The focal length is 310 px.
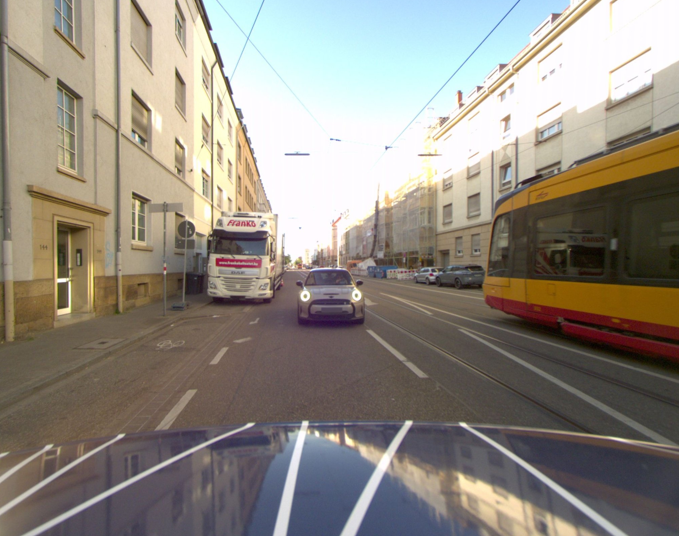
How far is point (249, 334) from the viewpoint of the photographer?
7.27 metres

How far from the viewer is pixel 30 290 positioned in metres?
5.44

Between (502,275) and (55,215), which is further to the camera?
(502,275)

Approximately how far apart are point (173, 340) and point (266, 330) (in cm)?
223

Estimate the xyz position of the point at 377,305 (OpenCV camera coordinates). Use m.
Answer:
(1.41, 1.50, 12.39)

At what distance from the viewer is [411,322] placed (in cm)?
891

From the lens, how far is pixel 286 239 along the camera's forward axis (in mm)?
21462

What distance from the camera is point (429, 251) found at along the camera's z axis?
32191mm

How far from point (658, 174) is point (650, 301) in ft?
5.71

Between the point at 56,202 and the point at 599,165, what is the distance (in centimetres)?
1076

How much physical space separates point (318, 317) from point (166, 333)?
3759 millimetres

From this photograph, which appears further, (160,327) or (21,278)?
(160,327)

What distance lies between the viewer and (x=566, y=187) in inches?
243

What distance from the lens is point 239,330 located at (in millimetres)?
7755

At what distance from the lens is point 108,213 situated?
805 centimetres

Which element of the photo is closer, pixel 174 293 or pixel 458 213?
pixel 174 293

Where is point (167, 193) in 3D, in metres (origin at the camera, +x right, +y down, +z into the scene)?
(-7.28, -3.12, 12.09)

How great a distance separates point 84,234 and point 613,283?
10863 mm

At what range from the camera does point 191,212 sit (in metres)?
15.2

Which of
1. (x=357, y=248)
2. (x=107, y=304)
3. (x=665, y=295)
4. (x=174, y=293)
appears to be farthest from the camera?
(x=357, y=248)

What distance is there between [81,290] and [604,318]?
10897 mm

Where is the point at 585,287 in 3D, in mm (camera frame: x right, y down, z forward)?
(4114, 333, 5723)

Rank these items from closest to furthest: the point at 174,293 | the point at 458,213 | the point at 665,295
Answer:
the point at 665,295 < the point at 174,293 < the point at 458,213
